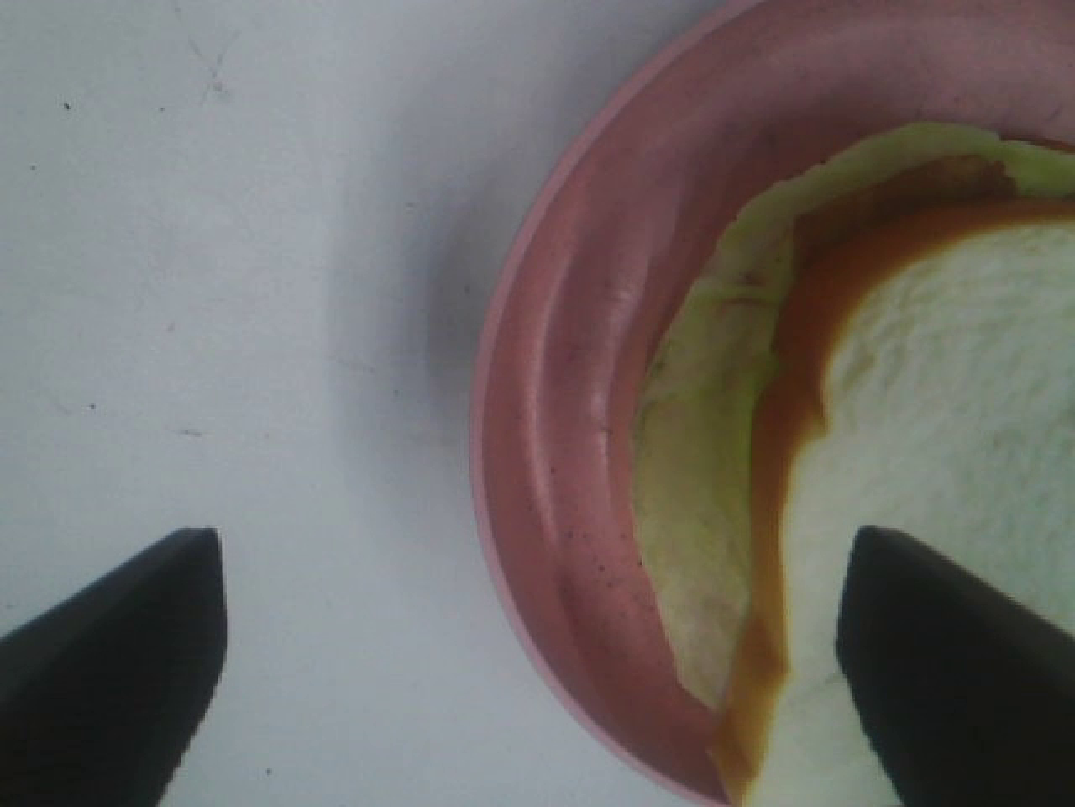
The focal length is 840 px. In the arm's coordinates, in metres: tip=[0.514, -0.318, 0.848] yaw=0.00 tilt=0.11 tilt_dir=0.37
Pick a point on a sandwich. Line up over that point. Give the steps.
Sandwich: pixel (941, 387)
Going straight down, the gripper lands at: (495, 391)
Error right in the picture ≈ 0.088 m
Error up in the picture ≈ 0.012 m
Picture right, in the arm's axes = (cos(yaw), sin(yaw)) = (cos(0.00), sin(0.00)) = (1.000, 0.000)
Picture up, in the arm's axes = (-sin(yaw), cos(yaw)) = (0.000, 1.000)
Move = error right × picture right + error up × picture up = 0.088 × (1.000, 0.000) + 0.012 × (0.000, 1.000) = (0.088, 0.012) m
Target = tip + move = (0.514, -0.318) + (0.088, 0.012) = (0.602, -0.306) m
Length of the move = √(0.088² + 0.012²) = 0.089 m
Lined up before the move (within 0.02 m)? 0.089 ≥ 0.02, so no
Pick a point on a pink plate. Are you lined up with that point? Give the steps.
Pink plate: pixel (555, 422)
Going straight down, the gripper lands at: (495, 391)
Error right in the picture ≈ 0.016 m
Error up in the picture ≈ -0.011 m
Picture right, in the arm's axes = (cos(yaw), sin(yaw)) = (cos(0.00), sin(0.00)) = (1.000, 0.000)
Picture up, in the arm's axes = (-sin(yaw), cos(yaw)) = (0.000, 1.000)
Move = error right × picture right + error up × picture up = 0.016 × (1.000, 0.000) + (-0.011) × (0.000, 1.000) = (0.016, -0.011) m
Target = tip + move = (0.514, -0.318) + (0.016, -0.011) = (0.530, -0.329) m
Length of the move = √(0.016² + (-0.011)²) = 0.019 m
Lined up (within 0.02 m)? 0.019 < 0.02, so yes
